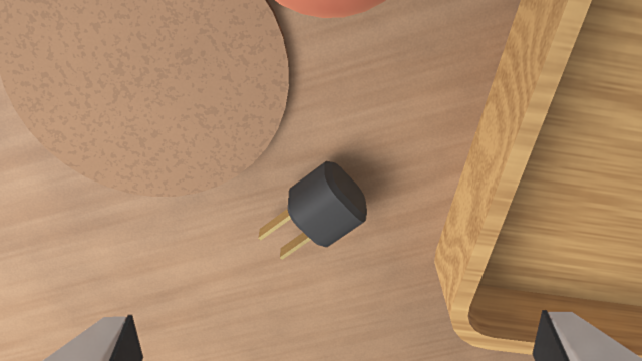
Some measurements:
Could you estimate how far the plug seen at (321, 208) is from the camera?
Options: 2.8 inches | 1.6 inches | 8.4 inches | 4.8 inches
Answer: 8.4 inches
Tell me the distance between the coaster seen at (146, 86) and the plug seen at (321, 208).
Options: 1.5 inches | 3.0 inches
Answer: 3.0 inches
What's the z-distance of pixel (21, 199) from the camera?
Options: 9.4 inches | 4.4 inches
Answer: 9.4 inches
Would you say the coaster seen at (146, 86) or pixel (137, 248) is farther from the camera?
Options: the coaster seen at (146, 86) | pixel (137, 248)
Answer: pixel (137, 248)
